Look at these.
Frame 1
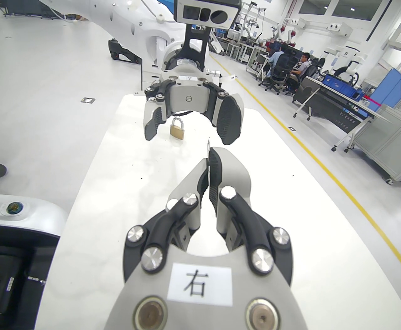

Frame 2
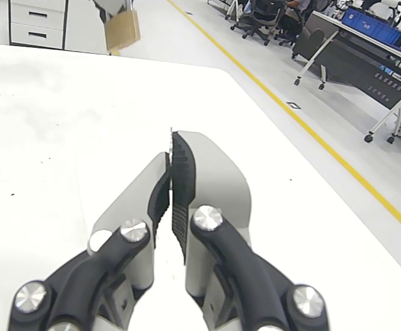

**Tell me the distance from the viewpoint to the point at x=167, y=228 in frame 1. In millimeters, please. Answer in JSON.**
{"result_mm": 67}

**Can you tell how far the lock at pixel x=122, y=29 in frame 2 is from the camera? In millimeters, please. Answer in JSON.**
{"result_mm": 286}

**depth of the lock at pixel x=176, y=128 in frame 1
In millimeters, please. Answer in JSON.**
{"result_mm": 426}

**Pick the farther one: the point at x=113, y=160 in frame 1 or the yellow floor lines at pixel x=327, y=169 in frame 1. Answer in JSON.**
{"result": "yellow floor lines at pixel x=327, y=169 in frame 1"}

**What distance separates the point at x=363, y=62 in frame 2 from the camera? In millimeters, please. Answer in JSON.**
{"result_mm": 2938}

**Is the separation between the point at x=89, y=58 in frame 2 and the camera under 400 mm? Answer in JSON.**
{"result": false}

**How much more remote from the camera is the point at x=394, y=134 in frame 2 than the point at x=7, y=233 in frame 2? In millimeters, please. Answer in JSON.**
{"result_mm": 2651}

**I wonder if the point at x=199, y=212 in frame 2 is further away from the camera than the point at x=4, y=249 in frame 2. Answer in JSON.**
{"result": false}

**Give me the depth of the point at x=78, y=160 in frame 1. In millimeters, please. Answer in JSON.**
{"result_mm": 1024}

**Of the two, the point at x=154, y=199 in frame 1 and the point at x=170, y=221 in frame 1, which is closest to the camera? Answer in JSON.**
{"result": "point at x=170, y=221 in frame 1"}

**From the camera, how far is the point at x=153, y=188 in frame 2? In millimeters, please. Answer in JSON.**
{"result_mm": 103}

